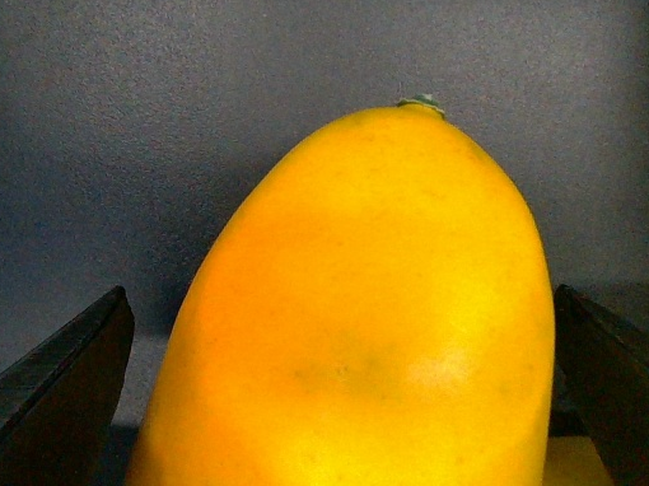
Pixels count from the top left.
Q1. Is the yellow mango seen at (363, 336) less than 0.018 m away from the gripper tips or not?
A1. No.

